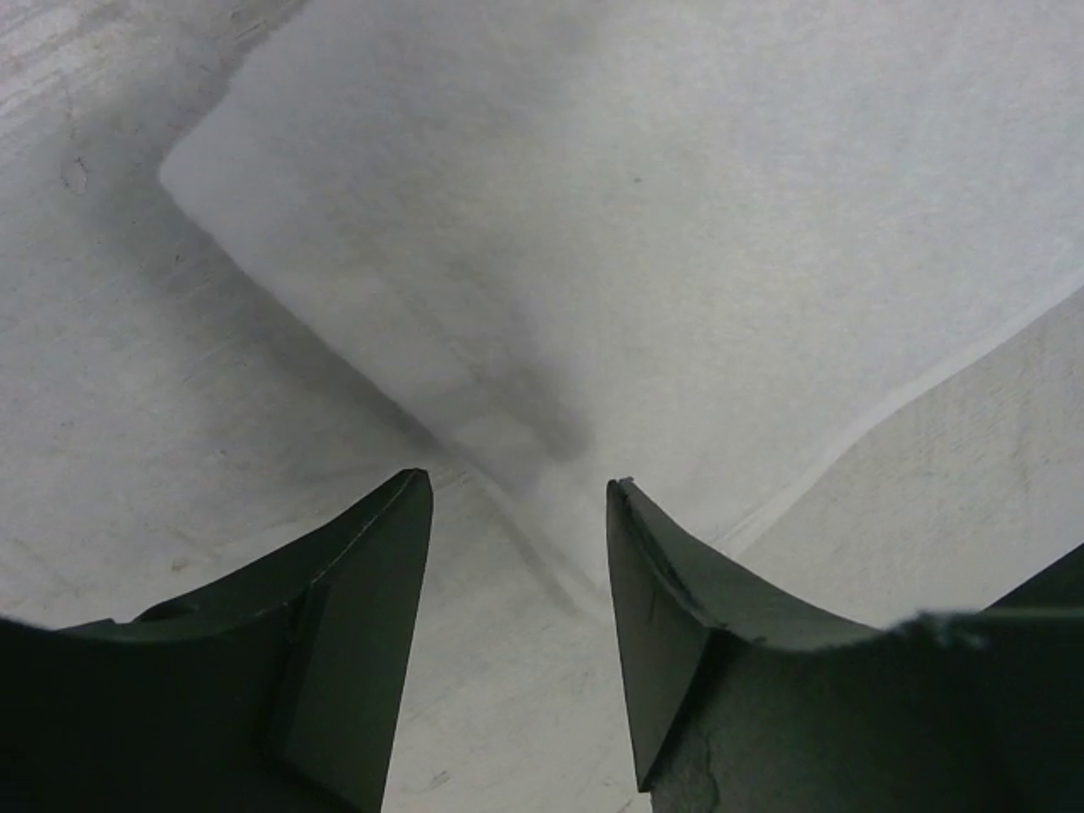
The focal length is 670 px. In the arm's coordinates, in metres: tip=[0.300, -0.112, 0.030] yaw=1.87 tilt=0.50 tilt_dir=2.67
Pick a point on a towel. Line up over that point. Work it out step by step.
Towel: pixel (713, 253)
Spot straight below the gripper: (493, 449)
Error right in the picture: about 0.055 m
Error up in the picture: about 0.044 m
Picture right, in the arm's axes = (cos(yaw), sin(yaw)) = (cos(1.87), sin(1.87)) = (-0.295, 0.956)
Picture up, in the arm's axes = (-sin(yaw), cos(yaw)) = (-0.956, -0.295)
Move = error right * picture right + error up * picture up = 0.055 * (-0.295, 0.956) + 0.044 * (-0.956, -0.295) = (-0.058, 0.040) m
Target = tip + move = (0.300, -0.112) + (-0.058, 0.040) = (0.242, -0.072) m
Distance to move = sqrt((-0.058)^2 + 0.040^2) = 0.070 m
Lined up before moving (within 0.02 m)? 0.070 >= 0.02, so no
